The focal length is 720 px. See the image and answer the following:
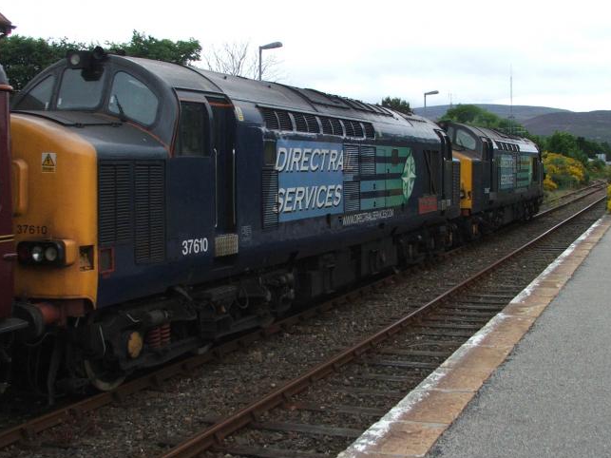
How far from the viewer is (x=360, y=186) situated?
11.0 m

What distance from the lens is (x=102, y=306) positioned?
595cm

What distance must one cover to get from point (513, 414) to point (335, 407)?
160 centimetres

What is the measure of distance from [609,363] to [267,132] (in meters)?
4.41

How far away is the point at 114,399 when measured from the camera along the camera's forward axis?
6.58 meters

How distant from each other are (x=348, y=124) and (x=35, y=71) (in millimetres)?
18465

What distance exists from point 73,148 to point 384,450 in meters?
3.29

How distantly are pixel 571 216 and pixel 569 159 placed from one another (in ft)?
121

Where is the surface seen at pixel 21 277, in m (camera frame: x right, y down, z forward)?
(-2.32, 0.40, 5.79)

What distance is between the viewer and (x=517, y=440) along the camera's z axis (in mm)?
5253

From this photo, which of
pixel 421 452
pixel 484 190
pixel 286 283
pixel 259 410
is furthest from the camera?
pixel 484 190

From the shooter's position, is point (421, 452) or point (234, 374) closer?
point (421, 452)

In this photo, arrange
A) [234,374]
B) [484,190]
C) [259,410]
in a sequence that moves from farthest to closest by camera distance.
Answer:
[484,190] > [234,374] > [259,410]

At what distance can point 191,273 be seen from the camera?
7.05 m

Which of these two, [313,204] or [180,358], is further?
[313,204]

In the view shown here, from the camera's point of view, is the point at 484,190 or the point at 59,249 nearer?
the point at 59,249

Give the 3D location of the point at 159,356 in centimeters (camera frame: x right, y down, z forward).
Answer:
(-142, 124, 693)

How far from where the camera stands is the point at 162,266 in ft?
21.6

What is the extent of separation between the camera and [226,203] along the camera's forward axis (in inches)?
302

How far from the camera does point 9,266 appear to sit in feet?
16.9

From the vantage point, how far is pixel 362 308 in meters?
11.4

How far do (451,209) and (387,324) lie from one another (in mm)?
6593

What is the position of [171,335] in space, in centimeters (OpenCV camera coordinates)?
(-139, 111, 740)
